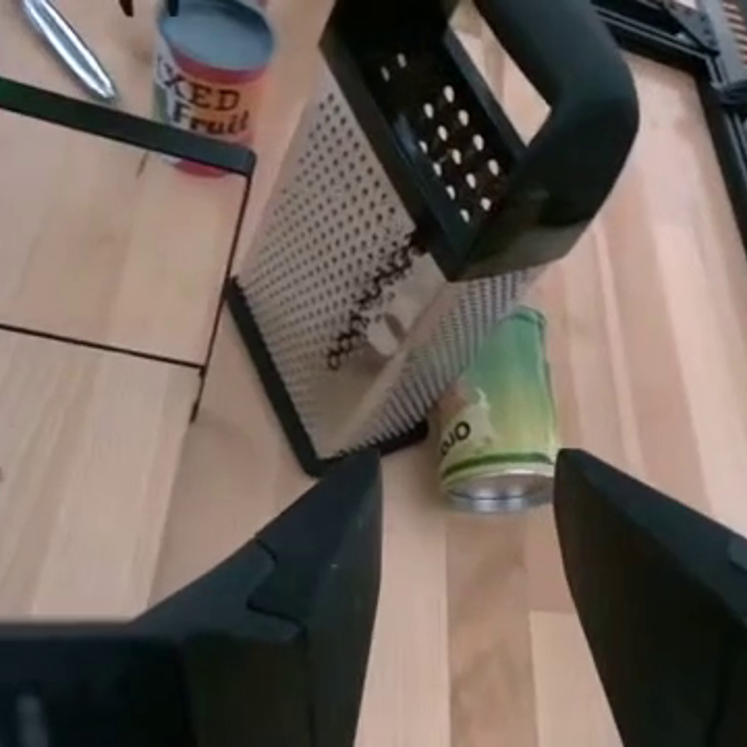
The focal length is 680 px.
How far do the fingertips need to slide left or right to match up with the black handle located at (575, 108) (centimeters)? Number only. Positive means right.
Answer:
3.3
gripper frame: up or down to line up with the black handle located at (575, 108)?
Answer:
up
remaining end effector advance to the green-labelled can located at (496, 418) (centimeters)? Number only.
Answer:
21.1
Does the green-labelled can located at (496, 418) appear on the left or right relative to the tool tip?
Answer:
right
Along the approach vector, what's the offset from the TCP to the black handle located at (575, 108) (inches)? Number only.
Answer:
3.9
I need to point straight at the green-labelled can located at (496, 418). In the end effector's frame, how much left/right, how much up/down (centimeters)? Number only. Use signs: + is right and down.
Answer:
3.1, 8.4
